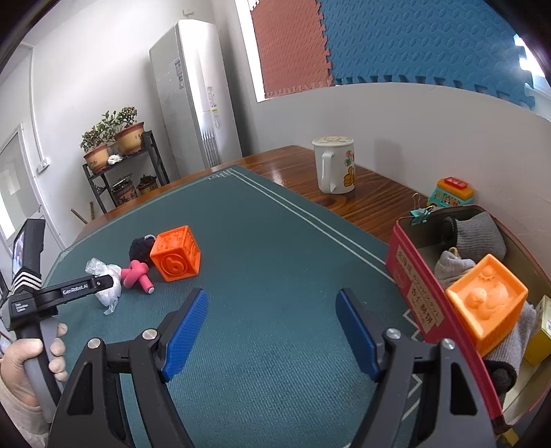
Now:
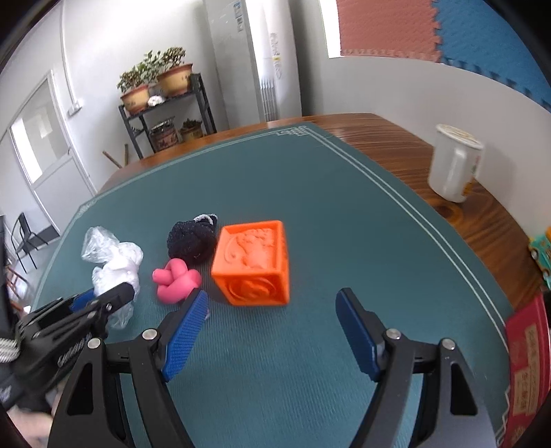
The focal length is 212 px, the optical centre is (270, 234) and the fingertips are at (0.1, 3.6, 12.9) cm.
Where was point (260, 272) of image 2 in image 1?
[172, 248]
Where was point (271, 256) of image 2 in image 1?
[180, 242]
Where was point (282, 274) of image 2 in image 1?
[186, 250]
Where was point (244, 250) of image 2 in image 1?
[167, 242]
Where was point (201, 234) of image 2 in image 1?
[148, 245]
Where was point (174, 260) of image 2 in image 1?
[133, 261]
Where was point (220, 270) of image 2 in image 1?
[154, 253]
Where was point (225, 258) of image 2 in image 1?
[157, 248]
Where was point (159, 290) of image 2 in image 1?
[125, 281]
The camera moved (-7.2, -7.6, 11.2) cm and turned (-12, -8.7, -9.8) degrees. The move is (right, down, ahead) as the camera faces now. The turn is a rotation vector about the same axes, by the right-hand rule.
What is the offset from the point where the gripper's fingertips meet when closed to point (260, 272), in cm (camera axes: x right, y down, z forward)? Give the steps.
Same point in image 1: (172, 248)
Lens distortion: small
Corrected for the turn = (172, 248) rotated by (12, 8.7, 9.8) degrees = (210, 190)
Parallax in y = 190 − 272 = -82 px
Pixels from centre = 190 − 234 = -44 px
Depth = (focal length × move down − pixels from centre × move ahead) / parallax = (212 × (-7.6) − (-44) × 11.2) / (-82) = (-1611.2 − (-492.8)) / (-82) = -1118.4 / (-82) = 13.6 cm
Right of the camera = (x − centre x) × depth / focal length = (260 − 270) × 13.6 / 212 = -0.6 cm
Down from the camera = (y − centre y) × depth / focal length = (272 − 234) × 13.6 / 212 = 2.4 cm
Offset = (right, down, depth) − fingertips = (-0.6, 2.4, 13.6) − (0.1, 3.6, 12.9) = (-0.7, -1.2, 0.7) cm
Between the fingers? maybe
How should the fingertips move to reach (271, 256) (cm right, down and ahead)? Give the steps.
Same point in image 1: (180, 242)
Lens distortion: small
Corrected for the turn = (180, 242) rotated by (12, 8.7, 9.8) degrees = (218, 186)
Parallax in y = 186 − 256 = -70 px
Pixels from centre = 186 − 234 = -48 px
Depth = (focal length × move down − pixels from centre × move ahead) / parallax = (212 × (-7.6) − (-48) × 11.2) / (-70) = (-1611.2 − (-537.6)) / (-70) = -1073.6 / (-70) = 15.3 cm
Right of the camera = (x − centre x) × depth / focal length = (271 − 270) × 15.3 / 212 = 0.1 cm
Down from the camera = (y − centre y) × depth / focal length = (256 − 234) × 15.3 / 212 = 1.6 cm
Offset = (right, down, depth) − fingertips = (0.1, 1.6, 15.3) − (0.1, 3.6, 12.9) = (0.0, -2.0, 2.4) cm
Between the fingers? no
